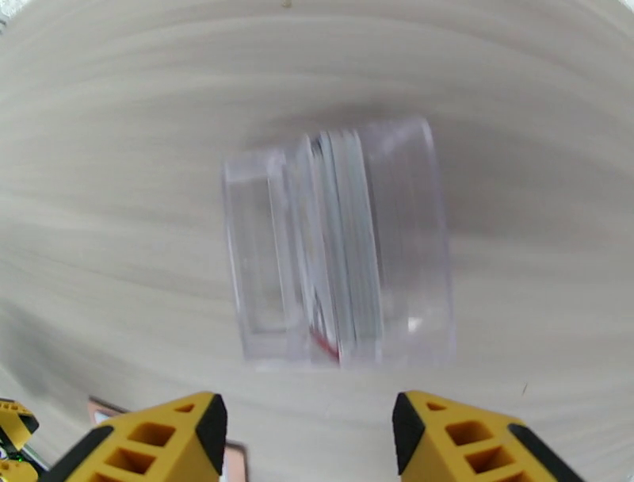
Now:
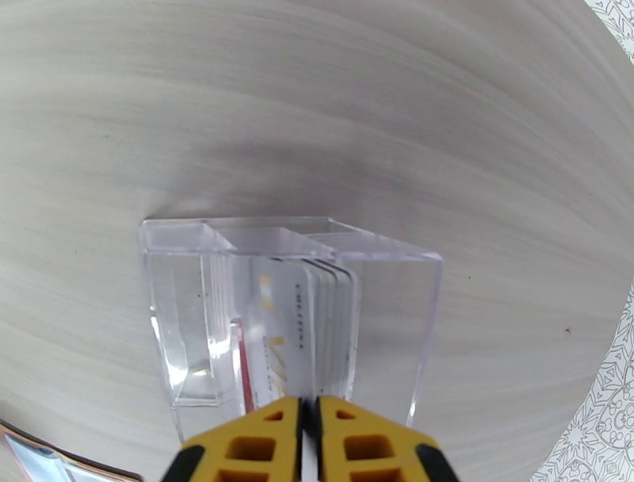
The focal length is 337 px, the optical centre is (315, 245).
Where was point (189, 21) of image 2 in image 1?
[296, 36]
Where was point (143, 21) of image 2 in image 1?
[260, 38]
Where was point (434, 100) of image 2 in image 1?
[479, 67]
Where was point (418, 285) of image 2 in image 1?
[504, 207]
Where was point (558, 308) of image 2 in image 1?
out of view
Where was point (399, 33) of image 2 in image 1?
[441, 27]
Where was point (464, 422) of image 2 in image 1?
[573, 364]
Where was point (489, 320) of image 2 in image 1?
[574, 244]
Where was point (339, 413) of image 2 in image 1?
on the gripper
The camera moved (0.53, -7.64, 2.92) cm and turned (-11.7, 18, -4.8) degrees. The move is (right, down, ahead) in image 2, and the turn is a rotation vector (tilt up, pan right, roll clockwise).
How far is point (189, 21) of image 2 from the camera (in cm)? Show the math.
In image 1: (296, 36)
Lens distortion: too large to triangulate
Depth by eye ≈ 12.1 cm
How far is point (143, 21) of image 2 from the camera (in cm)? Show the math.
In image 1: (260, 38)
Lens distortion: too large to triangulate
Depth by eye ≈ 11.5 cm
